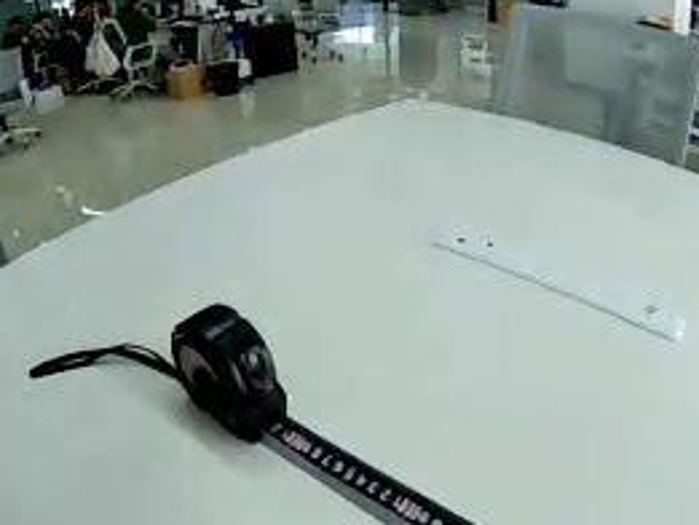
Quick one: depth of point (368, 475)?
Depth: 35.3 cm.
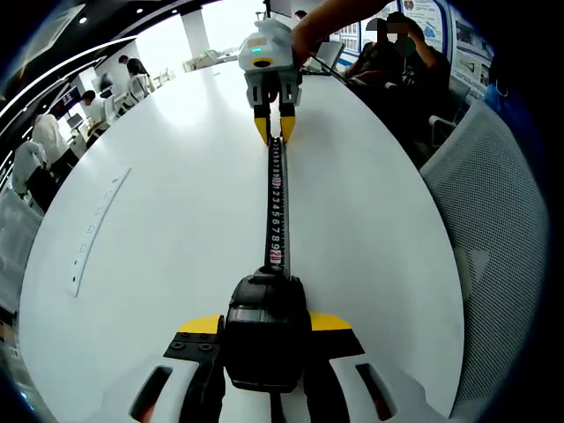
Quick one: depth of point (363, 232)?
Depth: 18.9 cm.
